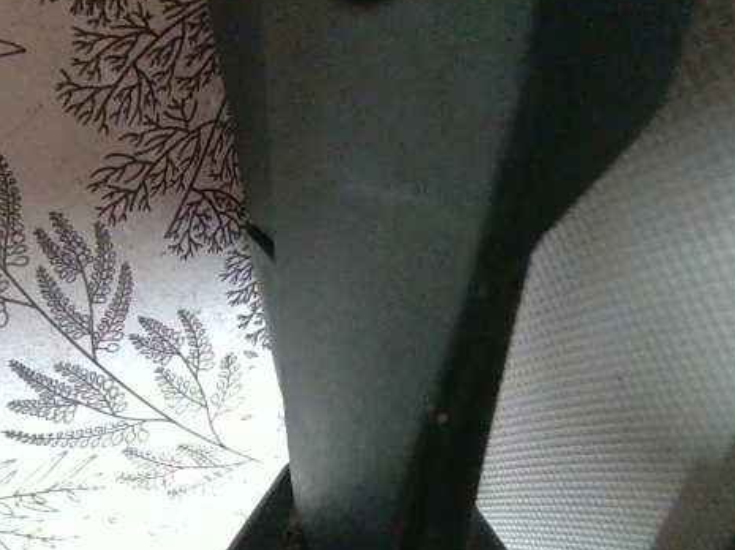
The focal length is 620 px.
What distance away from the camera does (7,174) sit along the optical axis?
8.4 centimetres

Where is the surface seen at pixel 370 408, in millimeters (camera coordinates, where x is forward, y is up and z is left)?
(62, -13, 0)

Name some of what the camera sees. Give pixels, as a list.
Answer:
- dark handle [369, 297]
- textured white shell [653, 361]

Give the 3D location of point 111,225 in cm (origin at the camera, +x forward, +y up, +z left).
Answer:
(9.8, 0.8, 4.1)

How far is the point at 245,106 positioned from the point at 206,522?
10.3cm

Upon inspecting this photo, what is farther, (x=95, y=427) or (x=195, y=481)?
(x=195, y=481)

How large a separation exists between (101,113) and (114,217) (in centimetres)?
1.7

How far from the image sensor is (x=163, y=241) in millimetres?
106

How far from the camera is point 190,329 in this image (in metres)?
0.12

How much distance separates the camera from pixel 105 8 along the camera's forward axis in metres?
0.08

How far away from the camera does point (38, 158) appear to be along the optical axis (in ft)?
0.28

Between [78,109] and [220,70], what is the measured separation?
0.02 meters

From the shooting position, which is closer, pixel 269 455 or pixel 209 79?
pixel 209 79

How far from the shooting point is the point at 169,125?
9.8 centimetres

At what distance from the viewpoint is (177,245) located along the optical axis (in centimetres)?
10.9

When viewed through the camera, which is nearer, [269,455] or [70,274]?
[70,274]

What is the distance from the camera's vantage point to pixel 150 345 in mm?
114
